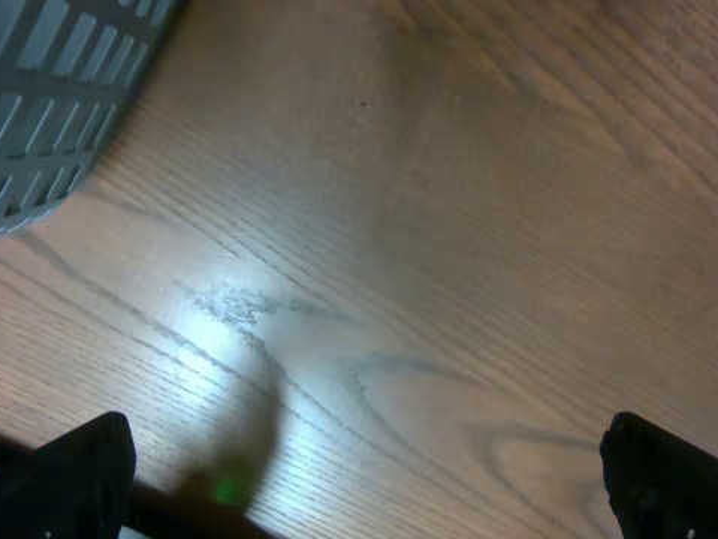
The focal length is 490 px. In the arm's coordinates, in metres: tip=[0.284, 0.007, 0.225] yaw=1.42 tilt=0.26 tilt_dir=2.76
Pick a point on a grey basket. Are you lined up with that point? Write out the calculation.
Grey basket: at (12, 72)
Spot straight below the gripper: (340, 248)
Error right in the picture ≈ -0.111 m
Error up in the picture ≈ 0.082 m
Picture right, in the arm's axes = (cos(yaw), sin(yaw)) = (cos(1.42), sin(1.42)) = (0.150, 0.989)
Picture up, in the arm's axes = (-sin(yaw), cos(yaw)) = (-0.989, 0.150)
Move = error right × picture right + error up × picture up = -0.111 × (0.150, 0.989) + 0.082 × (-0.989, 0.150) = (-0.098, -0.097) m
Target = tip + move = (0.284, 0.007) + (-0.098, -0.097) = (0.186, -0.090) m
Length of the move = √((-0.098)² + (-0.097)²) = 0.138 m
Lined up (within 0.02 m)? 0.138 ≥ 0.02, so no
